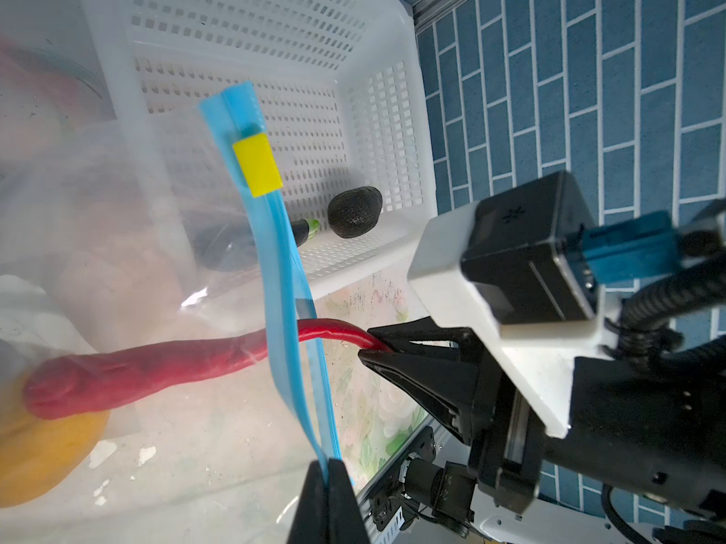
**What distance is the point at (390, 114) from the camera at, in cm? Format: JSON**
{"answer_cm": 42.1}

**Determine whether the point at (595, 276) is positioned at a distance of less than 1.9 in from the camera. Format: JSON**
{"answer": false}

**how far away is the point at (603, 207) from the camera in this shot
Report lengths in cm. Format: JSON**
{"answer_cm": 57.5}

